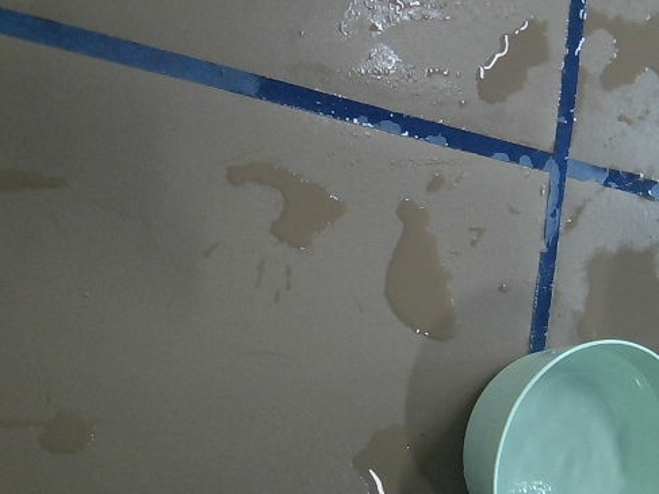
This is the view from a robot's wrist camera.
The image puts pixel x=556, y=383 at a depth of three hundred nine millimetres.
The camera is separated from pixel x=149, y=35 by two hundred sixty-one millimetres.
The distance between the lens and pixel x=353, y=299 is two hundred eighty-six millimetres.
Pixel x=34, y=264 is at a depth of two hundred forty-four millimetres.
